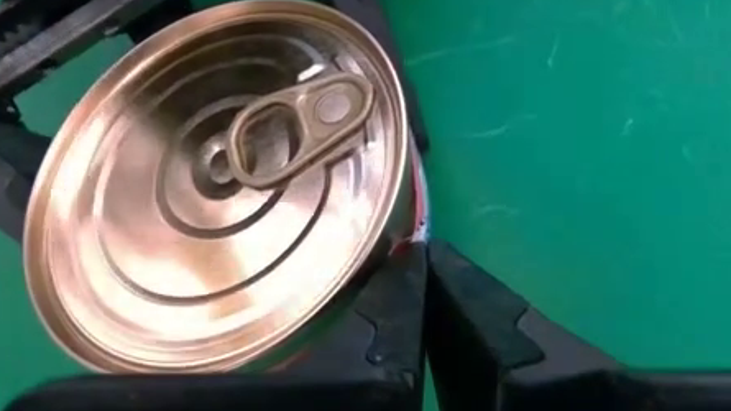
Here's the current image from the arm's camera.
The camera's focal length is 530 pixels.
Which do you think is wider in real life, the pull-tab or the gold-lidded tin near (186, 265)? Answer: the gold-lidded tin
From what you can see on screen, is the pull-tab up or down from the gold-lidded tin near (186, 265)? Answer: up
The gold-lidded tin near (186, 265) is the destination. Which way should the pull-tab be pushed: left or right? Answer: left
